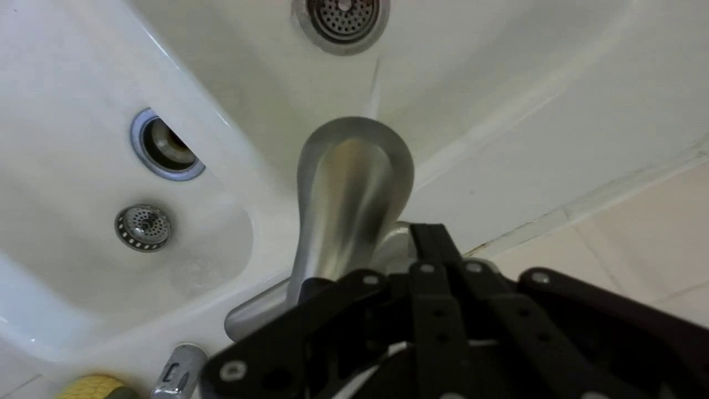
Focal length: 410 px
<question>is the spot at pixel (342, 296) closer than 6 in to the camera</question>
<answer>Yep.</answer>
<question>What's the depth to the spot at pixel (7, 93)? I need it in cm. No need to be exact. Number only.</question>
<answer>57</answer>
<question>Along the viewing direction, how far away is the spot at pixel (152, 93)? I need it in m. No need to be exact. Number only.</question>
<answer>0.39</answer>
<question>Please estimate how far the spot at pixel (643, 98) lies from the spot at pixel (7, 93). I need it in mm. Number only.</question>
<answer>762</answer>
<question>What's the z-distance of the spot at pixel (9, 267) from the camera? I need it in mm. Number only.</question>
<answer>560</answer>
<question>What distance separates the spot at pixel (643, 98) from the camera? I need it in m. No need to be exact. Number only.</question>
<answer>0.33</answer>
